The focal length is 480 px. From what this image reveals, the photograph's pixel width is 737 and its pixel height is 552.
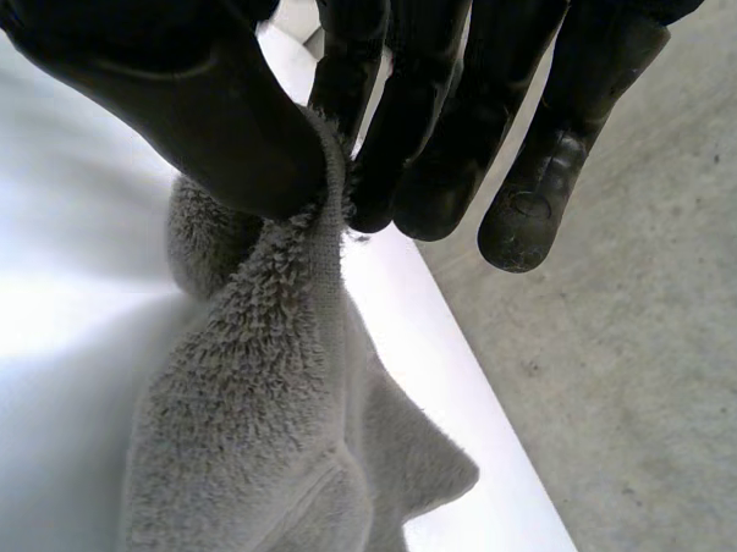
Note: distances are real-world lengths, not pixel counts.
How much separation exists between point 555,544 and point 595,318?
0.317m

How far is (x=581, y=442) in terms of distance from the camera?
0.704 m

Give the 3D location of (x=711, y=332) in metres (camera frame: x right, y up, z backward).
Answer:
(0.446, -0.074, -0.626)

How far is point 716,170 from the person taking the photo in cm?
62.8

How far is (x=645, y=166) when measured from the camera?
2.203 feet

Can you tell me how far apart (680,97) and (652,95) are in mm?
34

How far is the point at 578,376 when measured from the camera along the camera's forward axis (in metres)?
0.709

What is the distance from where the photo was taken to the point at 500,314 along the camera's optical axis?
774 millimetres

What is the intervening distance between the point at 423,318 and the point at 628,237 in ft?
1.021

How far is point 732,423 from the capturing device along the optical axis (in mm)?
612

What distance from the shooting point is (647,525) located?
657mm

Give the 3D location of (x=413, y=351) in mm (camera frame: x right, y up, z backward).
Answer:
(59, -99, -637)

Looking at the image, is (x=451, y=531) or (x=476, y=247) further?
(x=476, y=247)

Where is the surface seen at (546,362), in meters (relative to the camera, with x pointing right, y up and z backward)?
(0.270, -0.131, -0.734)

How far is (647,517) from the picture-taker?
25.88 inches

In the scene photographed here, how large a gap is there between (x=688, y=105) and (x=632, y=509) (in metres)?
0.558

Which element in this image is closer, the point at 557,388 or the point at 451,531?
the point at 451,531

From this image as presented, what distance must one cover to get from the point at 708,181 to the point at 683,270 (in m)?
0.121

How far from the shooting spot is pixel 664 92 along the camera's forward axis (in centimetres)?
66.2

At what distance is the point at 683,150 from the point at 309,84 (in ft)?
2.027
